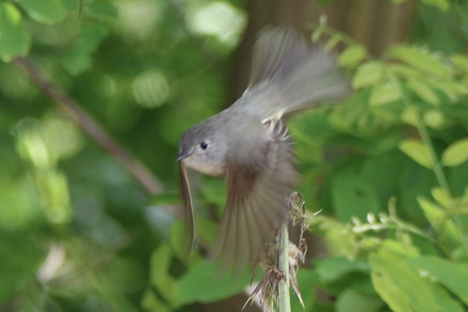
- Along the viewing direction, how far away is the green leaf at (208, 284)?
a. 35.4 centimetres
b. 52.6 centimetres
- b.
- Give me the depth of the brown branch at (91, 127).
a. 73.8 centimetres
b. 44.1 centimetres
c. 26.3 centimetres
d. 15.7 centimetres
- a.
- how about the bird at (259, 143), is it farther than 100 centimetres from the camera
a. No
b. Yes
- a.
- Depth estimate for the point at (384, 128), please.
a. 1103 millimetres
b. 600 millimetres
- b.
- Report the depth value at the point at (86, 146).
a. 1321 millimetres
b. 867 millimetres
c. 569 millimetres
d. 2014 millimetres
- b.
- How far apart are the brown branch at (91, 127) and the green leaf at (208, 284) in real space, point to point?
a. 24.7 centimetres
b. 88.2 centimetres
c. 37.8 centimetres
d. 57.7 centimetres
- a.
